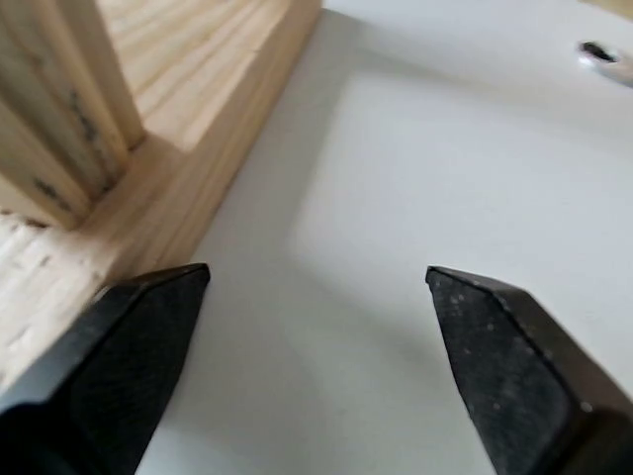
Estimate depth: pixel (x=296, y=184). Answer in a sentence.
It's roughly 0.131 metres from the lens.
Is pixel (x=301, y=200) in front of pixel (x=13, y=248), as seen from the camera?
No.
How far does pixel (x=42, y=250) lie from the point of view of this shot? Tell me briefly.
Approximately 0.071 metres.
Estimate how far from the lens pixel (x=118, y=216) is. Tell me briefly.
Around 0.077 metres.
